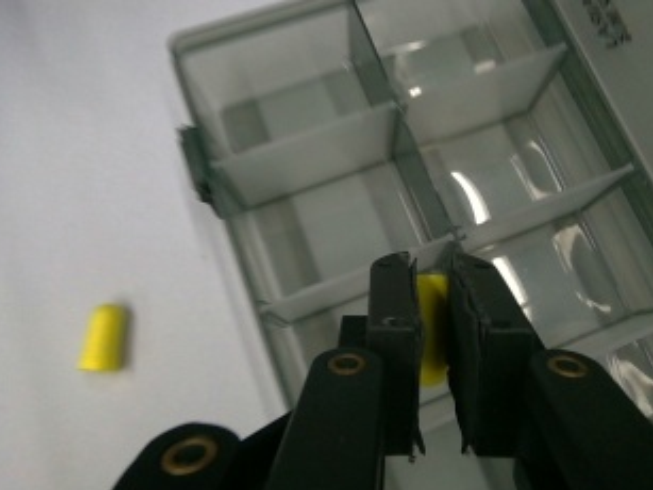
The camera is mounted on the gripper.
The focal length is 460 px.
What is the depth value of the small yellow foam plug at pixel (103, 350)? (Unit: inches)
6.4 in

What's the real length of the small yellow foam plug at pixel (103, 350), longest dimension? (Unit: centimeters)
2.3 cm

